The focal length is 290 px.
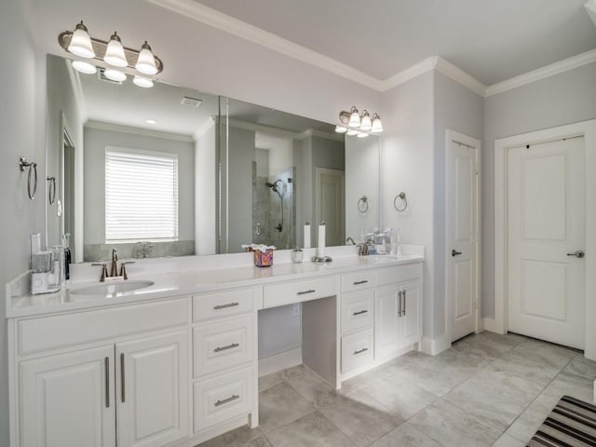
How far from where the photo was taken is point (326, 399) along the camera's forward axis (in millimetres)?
2018

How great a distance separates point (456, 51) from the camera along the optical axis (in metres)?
2.57

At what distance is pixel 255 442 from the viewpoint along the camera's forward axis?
161 centimetres

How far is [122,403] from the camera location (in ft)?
4.34

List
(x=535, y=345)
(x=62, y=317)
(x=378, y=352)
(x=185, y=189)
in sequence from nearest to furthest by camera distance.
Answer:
(x=62, y=317) → (x=185, y=189) → (x=378, y=352) → (x=535, y=345)

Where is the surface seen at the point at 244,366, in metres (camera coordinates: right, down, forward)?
(-0.31, 0.84, 1.68)

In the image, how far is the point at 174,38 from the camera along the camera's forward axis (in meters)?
1.91

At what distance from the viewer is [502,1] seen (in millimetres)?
1969

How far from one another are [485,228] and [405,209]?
1.16 meters

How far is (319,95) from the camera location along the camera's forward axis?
2668 millimetres

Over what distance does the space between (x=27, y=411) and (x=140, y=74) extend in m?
1.82

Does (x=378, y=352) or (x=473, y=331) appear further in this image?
(x=473, y=331)

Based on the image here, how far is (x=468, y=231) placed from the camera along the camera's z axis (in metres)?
3.10

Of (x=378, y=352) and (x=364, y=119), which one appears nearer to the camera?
(x=378, y=352)

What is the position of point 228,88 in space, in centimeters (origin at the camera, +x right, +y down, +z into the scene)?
(-52, -102, 215)

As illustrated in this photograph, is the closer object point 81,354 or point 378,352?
point 81,354

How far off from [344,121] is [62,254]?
245 cm

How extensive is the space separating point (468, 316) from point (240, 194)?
2.75 m

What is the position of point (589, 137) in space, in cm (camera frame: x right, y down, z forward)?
(264, -78, 259)

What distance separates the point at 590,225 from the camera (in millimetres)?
2561

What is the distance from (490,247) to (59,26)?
414 cm

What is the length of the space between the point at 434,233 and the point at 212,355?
7.16ft

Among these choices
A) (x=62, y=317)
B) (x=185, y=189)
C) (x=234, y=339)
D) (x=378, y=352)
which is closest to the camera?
(x=62, y=317)
